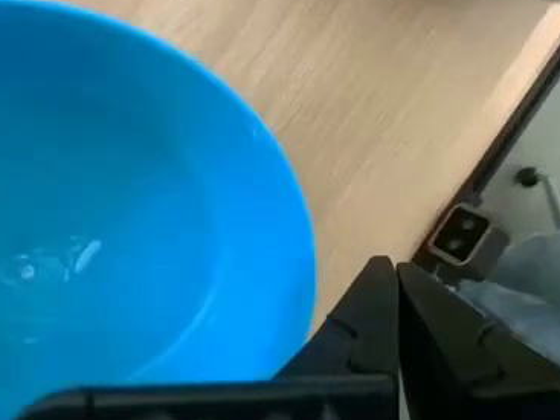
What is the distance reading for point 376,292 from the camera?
85mm

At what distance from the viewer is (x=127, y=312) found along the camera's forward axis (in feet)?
0.53

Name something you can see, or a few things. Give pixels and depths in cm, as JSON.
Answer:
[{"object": "blue bowl", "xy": [61, 222], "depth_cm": 15.3}]

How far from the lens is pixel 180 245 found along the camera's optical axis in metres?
0.15

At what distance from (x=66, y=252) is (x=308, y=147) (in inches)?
3.36

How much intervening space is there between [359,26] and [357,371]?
0.15m

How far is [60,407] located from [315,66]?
15.6 centimetres

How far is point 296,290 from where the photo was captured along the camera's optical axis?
0.430 ft

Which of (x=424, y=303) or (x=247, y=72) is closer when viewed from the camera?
(x=424, y=303)

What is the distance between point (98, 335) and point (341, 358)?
0.12m

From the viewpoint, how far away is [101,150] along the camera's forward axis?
14.2 centimetres

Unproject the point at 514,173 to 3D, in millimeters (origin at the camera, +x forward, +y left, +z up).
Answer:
(1208, -610, 95)

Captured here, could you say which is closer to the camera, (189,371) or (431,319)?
(431,319)

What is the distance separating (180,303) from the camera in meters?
0.16

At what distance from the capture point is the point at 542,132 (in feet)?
3.99

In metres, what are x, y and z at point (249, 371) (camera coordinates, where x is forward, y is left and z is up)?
(0.139, 0.008, -0.044)

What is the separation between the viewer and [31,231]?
153mm
